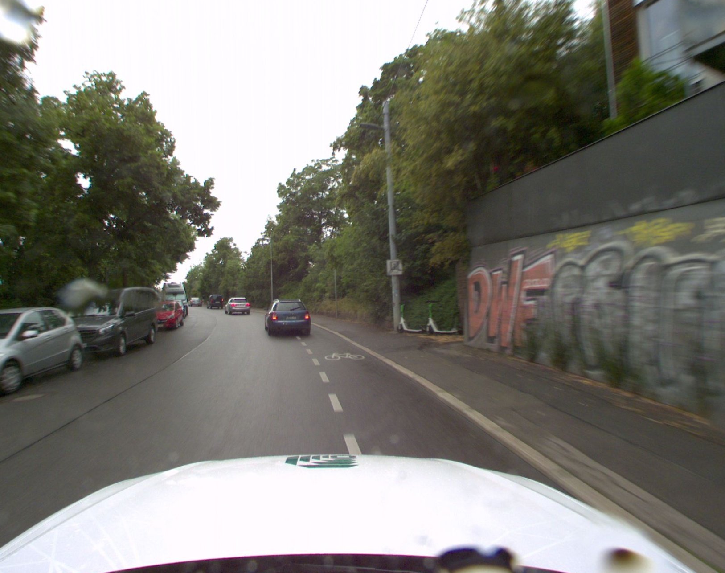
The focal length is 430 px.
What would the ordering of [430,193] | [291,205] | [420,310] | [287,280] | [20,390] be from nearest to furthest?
[20,390]
[430,193]
[420,310]
[291,205]
[287,280]

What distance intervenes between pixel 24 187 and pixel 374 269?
11887 millimetres

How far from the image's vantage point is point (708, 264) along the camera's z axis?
5.22 m

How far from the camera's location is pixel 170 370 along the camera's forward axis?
8955mm

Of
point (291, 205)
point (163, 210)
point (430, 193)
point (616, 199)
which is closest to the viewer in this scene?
point (616, 199)

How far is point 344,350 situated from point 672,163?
27.2 feet

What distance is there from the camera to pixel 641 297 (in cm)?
588

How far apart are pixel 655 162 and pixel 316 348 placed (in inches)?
350

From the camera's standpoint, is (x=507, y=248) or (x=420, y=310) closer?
(x=507, y=248)

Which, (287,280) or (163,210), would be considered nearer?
(163,210)

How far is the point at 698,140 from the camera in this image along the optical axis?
535 centimetres

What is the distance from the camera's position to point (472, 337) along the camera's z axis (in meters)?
11.2

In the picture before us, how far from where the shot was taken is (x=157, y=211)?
53.7 ft

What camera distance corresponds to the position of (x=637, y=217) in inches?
247

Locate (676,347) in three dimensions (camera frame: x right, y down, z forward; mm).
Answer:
(3597, 706, 5496)

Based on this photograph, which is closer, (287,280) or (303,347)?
(303,347)

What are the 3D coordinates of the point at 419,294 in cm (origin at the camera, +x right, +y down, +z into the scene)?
(207, 32, 1717)

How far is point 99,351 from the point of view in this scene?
11497 mm

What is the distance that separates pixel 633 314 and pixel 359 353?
21.7 ft

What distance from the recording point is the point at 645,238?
613 centimetres

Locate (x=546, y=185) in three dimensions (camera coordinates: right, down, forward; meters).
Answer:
(3.26, -1.81, 8.34)

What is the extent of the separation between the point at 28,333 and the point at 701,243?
1063cm

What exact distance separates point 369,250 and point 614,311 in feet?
39.7
